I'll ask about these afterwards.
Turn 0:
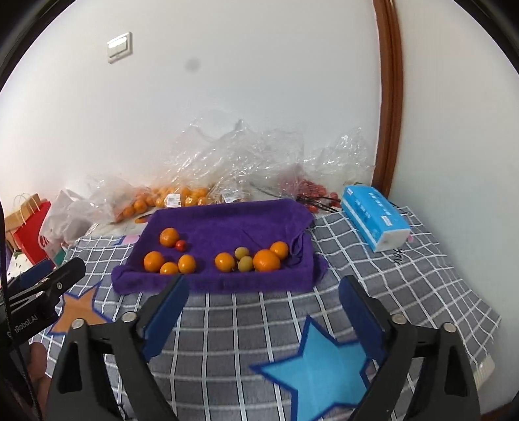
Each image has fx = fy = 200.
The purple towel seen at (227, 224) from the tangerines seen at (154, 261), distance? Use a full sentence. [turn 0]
The distance from the purple towel seen at (227, 224) to the tangerines seen at (154, 261) is 18.0 centimeters.

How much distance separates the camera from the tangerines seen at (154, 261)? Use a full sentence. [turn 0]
The camera is separated from the tangerines seen at (154, 261) by 32.2 centimeters.

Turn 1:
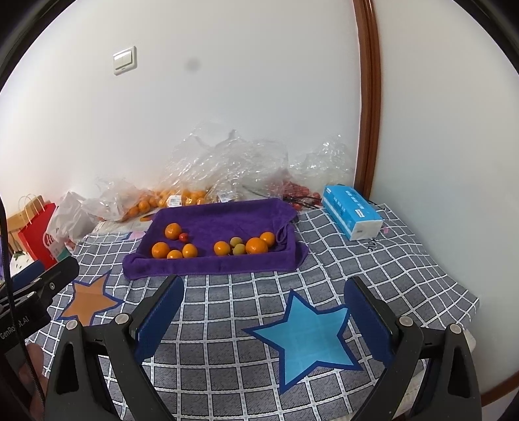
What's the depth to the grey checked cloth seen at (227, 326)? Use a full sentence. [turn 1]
The distance between the lens and the grey checked cloth seen at (227, 326) is 26.5 centimeters.

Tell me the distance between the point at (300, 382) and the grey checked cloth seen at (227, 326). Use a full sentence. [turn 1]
The actual distance between the point at (300, 382) and the grey checked cloth seen at (227, 326) is close to 13.6 centimeters.

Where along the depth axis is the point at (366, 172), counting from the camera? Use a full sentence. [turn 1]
Relative to the camera, the point at (366, 172) sits at a depth of 66.6 centimeters.

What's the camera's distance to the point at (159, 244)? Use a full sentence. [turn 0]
Measured from the camera, the point at (159, 244) is 39.3 centimeters away.

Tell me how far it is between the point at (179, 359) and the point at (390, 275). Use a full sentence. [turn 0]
The Euclidean distance from the point at (179, 359) to the point at (390, 275) measures 35.0 centimeters.

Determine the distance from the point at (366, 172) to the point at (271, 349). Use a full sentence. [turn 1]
The Euclidean distance from the point at (366, 172) to the point at (271, 349) measures 66.9 centimeters.

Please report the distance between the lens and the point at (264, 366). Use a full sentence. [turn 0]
The point at (264, 366) sits 19.1 centimeters from the camera.

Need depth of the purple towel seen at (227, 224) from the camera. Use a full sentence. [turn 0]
Relative to the camera, the purple towel seen at (227, 224) sits at a depth of 44.3 centimeters.

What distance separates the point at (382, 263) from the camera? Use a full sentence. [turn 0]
From where the picture was taken, the point at (382, 263) is about 30.4 centimeters away.

